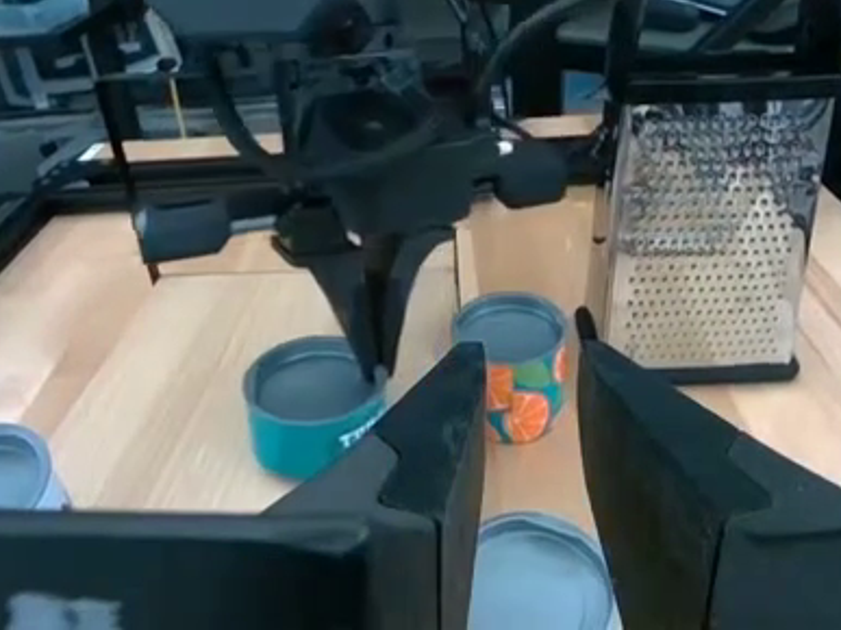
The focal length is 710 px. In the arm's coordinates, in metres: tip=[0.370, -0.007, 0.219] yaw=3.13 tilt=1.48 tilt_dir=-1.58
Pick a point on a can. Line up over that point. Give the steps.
Can: at (511, 322)
Where the gripper would land: below the picture
Offset right in the picture ≈ 0.014 m
Offset up in the picture ≈ 0.250 m
Picture right, in the arm's axes = (cos(yaw), sin(yaw)) = (cos(3.13), sin(3.13)) = (-1.000, 0.012)
Picture up, in the arm's axes = (-sin(yaw), cos(yaw)) = (-0.012, -1.000)
Move = offset right × picture right + offset up × picture up = 0.014 × (-1.000, 0.012) + 0.250 × (-0.012, -1.000) = (-0.017, -0.250) m
Goal = tip + move = (0.370, -0.007) + (-0.017, -0.250) = (0.353, -0.257) m
Distance to move = √((-0.017)² + (-0.250)²) = 0.251 m
Lined up before moving (within 0.02 m)? 0.251 ≥ 0.02, so no
